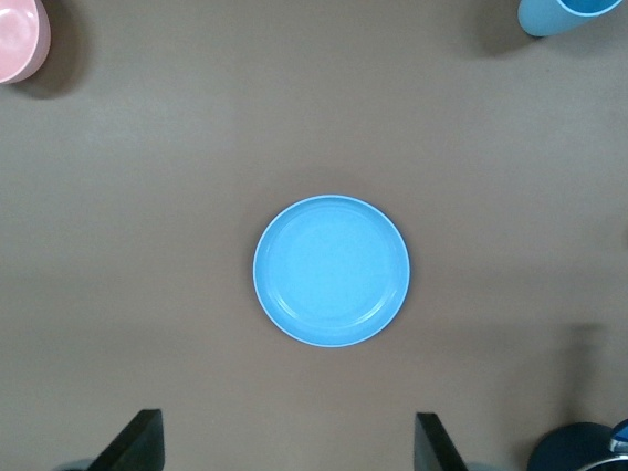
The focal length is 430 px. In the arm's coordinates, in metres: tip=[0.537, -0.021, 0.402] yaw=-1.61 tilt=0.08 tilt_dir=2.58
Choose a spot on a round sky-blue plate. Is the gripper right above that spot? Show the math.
Round sky-blue plate: at (330, 272)
Going straight down, the gripper lands at: (322, 254)
Gap right in the image ≈ 0.009 m
Gap up in the image ≈ -0.024 m
Image right, in the arm's axes = (cos(yaw), sin(yaw)) = (cos(-1.61), sin(-1.61)) = (-0.039, -0.999)
Image up, in the arm's axes = (-sin(yaw), cos(yaw)) = (0.999, -0.039)
Move = gap right × image right + gap up × image up = 0.009 × (-0.039, -0.999) + (-0.024) × (0.999, -0.039) = (-0.024, -0.008) m
Goal = tip + move = (0.537, -0.021) + (-0.024, -0.008) = (0.513, -0.029) m
Length of the move = √((-0.024)² + (-0.008)²) = 0.025 m
Lined up (within 0.02 m)? 0.025 ≥ 0.02, so no
